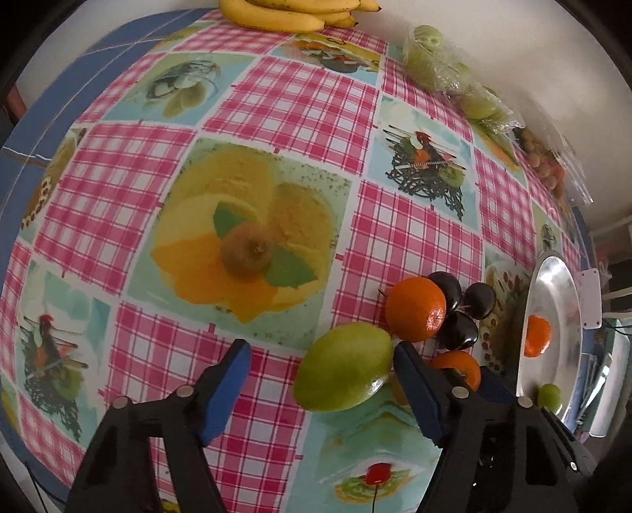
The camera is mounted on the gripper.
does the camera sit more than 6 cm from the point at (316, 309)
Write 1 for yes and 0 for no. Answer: 1
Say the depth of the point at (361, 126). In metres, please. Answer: Close to 0.167 m.
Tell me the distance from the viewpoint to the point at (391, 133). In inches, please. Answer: Looks like 6.9 in.
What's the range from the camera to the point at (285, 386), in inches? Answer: Roughly 4.8 in.
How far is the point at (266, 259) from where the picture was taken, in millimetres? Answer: The depth is 115 mm.
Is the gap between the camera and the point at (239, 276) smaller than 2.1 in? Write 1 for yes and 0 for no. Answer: 0
